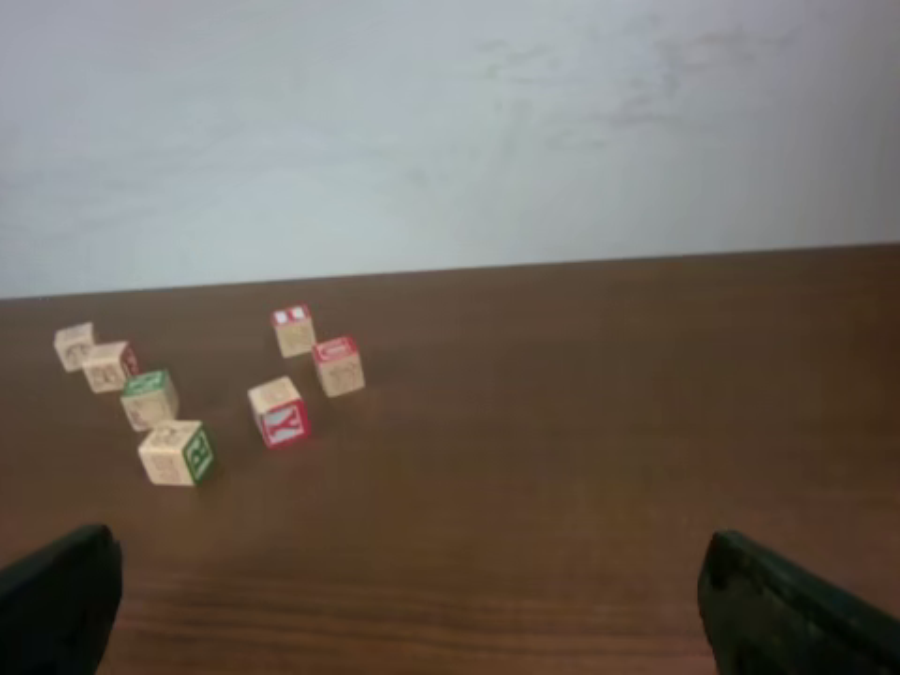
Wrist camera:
the pale wooden block at (289, 319) left/right from fingers ... Left: 10.0cm.
depth to the pale wooden block at (289, 319) ... 50.7cm.
